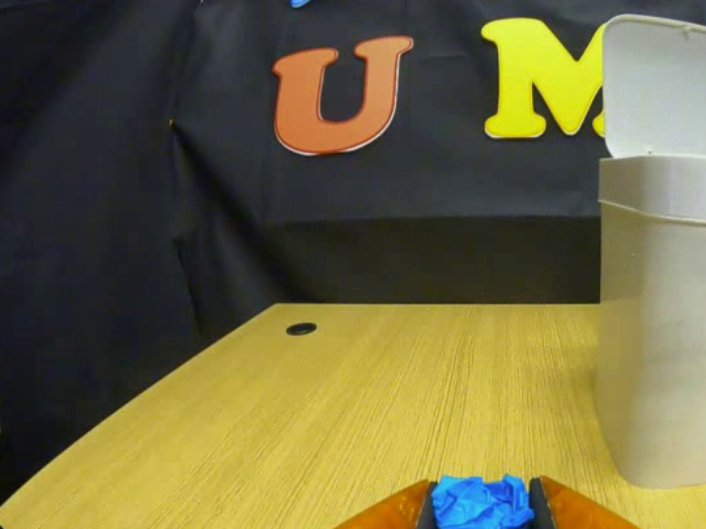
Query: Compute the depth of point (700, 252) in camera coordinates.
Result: 15.1 centimetres.
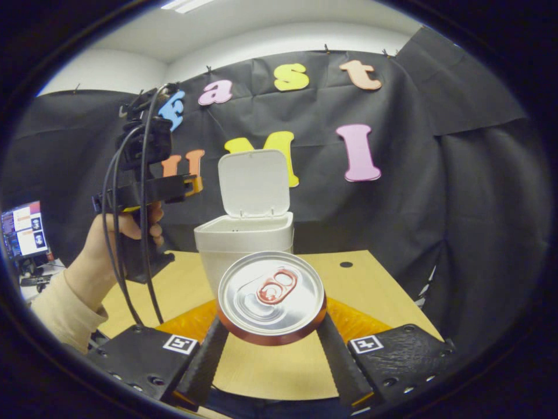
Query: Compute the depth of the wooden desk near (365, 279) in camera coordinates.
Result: 50.3 centimetres.
